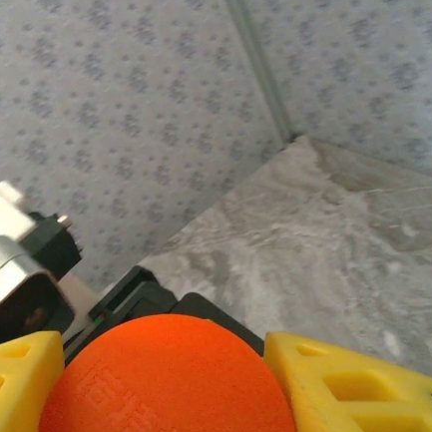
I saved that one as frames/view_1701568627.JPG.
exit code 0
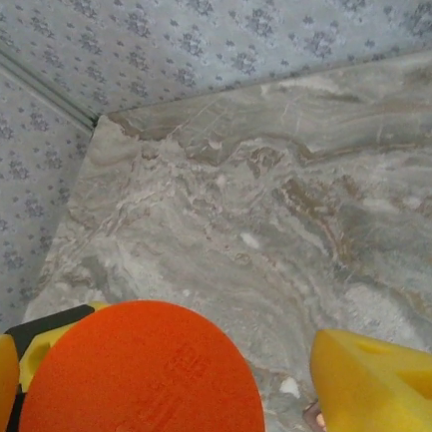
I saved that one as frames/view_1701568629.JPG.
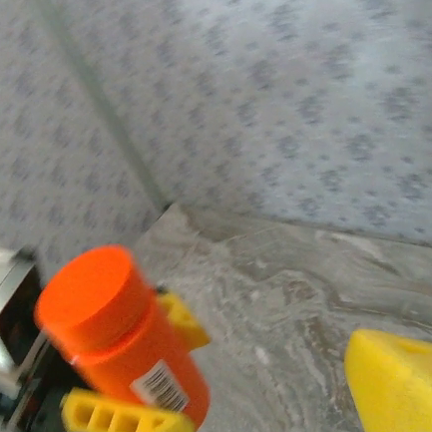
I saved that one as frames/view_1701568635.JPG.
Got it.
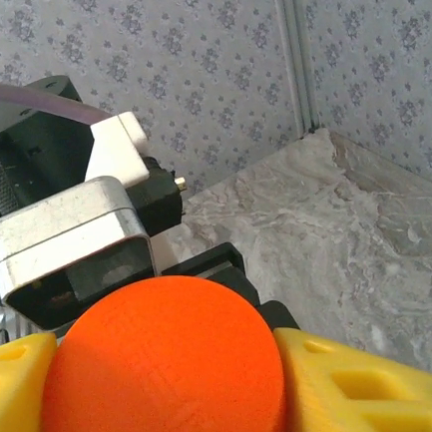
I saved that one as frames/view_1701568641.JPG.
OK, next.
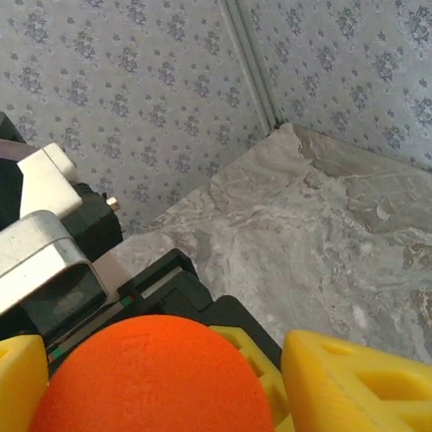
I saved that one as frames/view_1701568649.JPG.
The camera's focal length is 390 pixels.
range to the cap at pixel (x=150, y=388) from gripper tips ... 0.6 inches.
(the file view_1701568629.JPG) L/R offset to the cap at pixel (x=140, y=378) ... 0.2 inches left.
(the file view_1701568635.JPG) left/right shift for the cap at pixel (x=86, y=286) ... 1.3 inches left.
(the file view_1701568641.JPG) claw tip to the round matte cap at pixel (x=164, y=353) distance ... 0.7 inches.
